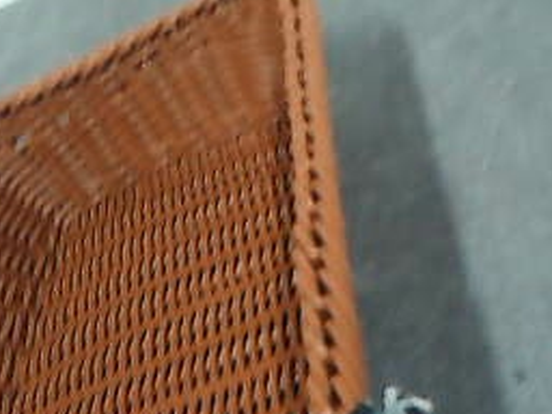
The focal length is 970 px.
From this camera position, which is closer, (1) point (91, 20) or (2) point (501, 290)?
(2) point (501, 290)

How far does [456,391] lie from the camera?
0.996 feet

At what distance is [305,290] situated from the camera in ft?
0.90

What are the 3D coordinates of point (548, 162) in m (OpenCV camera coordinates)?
(0.102, -0.017, 0.356)

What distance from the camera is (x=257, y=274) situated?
377mm

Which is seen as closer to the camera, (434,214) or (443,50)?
(434,214)

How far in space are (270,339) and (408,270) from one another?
5.6 cm

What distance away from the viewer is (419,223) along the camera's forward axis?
36.9 centimetres

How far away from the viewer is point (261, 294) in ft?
1.20

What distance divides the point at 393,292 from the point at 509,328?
2.05 inches

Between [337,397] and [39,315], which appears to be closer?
[337,397]

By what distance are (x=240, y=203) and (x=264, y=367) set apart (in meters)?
0.10

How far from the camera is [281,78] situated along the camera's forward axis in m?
0.43

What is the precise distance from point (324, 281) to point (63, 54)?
1.419 feet

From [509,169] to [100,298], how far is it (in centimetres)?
17.8

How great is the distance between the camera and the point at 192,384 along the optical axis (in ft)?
1.16

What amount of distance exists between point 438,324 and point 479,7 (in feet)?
0.63

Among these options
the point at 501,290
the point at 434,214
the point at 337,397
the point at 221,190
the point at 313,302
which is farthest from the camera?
the point at 221,190

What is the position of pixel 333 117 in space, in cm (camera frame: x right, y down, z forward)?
(2.6, -4.2, 45.1)

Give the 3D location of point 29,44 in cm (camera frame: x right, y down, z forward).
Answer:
(-17.0, -11.3, 70.9)

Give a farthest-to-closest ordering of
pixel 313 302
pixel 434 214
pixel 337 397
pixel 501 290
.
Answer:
pixel 434 214
pixel 501 290
pixel 313 302
pixel 337 397

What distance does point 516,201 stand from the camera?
35.0 centimetres

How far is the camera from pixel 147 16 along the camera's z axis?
643 mm
